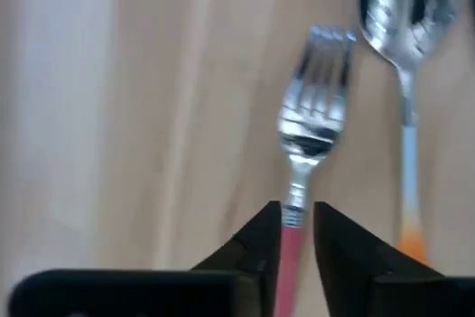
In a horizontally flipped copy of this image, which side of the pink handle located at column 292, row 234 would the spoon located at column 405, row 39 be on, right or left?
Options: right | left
left
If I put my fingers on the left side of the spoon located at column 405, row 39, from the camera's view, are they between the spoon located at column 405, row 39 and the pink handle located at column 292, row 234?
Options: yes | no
yes
